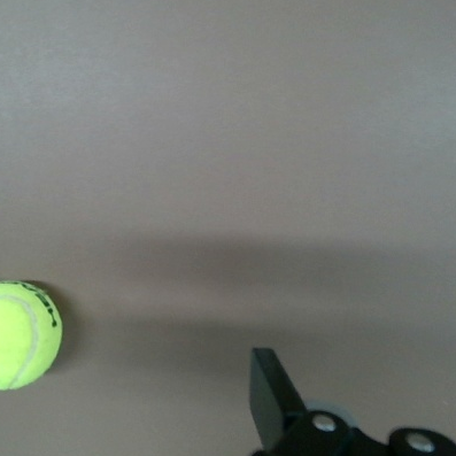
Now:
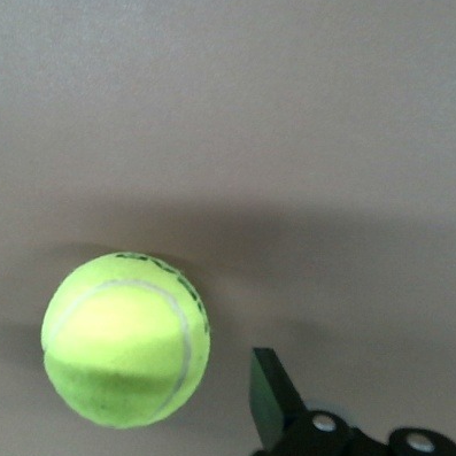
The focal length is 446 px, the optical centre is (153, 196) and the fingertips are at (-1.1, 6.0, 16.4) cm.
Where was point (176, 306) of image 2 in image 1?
[29, 309]
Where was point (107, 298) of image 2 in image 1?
out of view
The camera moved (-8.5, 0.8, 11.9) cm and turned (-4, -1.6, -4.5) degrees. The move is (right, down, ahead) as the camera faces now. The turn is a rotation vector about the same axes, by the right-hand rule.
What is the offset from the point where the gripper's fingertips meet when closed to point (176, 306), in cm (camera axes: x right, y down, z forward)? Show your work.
In image 1: (29, 309)
Lens distortion: small
Corrected for the turn = (29, 309) rotated by (4, 1.6, 4.5) degrees = (37, 266)
Shift in x = 37 - 176 = -139 px
Pixels from centre = 37 - 153 = -116 px
Depth = (focal length * move right - pixels from centre * move ahead) / shift = (446 * (-8.5) - (-116) * 11.9) / (-139) = (-3791 - (-1380.4)) / (-139) = -2410.6 / (-139) = 17.3 cm
Right of the camera = (x - centre x) * depth / focal length = (176 - 153) * 17.3 / 446 = 0.9 cm
Down from the camera = (y - centre y) * depth / focal length = (306 - 196) * 17.3 / 446 = 4.3 cm
Offset = (right, down, depth) - fingertips = (0.9, 4.3, 17.3) - (-1.1, 6.0, 16.4) = (2.0, -1.7, 0.9) cm
Between the fingers? maybe
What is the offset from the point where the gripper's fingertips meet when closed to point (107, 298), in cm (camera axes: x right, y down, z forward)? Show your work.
In image 1: out of view, so can't triangulate
Depth by eye ~ 16.7 cm
Right of the camera = (x - centre x) * depth / focal length = (107 - 153) * 16.7 / 446 = -1.7 cm
Down from the camera = (y - centre y) * depth / focal length = (298 - 196) * 16.7 / 446 = 3.8 cm
Offset = (right, down, depth) - fingertips = (-1.7, 3.8, 16.7) - (-1.1, 6.0, 16.4) = (-0.6, -2.2, 0.3) cm
Between the fingers? no
